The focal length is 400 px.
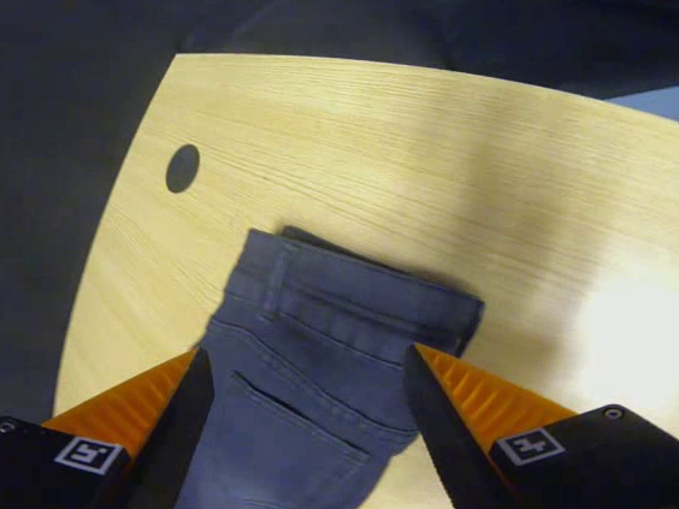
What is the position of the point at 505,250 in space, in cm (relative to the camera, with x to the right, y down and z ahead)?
(9.5, 0.1, 20.8)

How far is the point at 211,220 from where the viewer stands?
0.337 metres

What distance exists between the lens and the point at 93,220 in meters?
0.443

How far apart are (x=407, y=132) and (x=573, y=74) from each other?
70.2 cm

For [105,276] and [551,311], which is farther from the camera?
[105,276]

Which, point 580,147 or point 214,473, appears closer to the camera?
point 580,147

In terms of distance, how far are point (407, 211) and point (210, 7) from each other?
419 millimetres

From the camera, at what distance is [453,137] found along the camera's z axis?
23.2 cm

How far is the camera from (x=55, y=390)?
1.648ft

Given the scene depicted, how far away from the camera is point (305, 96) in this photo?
0.991 ft

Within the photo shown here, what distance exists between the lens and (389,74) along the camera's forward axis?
0.263 meters

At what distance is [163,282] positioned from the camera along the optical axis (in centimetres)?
36.2

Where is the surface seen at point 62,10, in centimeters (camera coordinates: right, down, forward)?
(-29.1, -28.3, 24.8)

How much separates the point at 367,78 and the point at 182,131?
229 mm

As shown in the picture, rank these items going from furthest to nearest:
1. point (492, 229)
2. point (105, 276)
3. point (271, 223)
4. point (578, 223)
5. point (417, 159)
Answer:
point (105, 276), point (271, 223), point (417, 159), point (492, 229), point (578, 223)

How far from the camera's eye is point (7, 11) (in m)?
0.197

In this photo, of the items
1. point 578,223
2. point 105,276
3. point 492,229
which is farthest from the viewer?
point 105,276

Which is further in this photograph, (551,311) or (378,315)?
(378,315)

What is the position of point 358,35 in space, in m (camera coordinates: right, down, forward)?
(0.043, -0.420, 0.563)

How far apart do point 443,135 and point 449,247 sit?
83 mm

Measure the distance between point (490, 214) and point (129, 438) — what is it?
211 mm

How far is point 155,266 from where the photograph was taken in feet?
1.222

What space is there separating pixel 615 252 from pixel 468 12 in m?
0.645
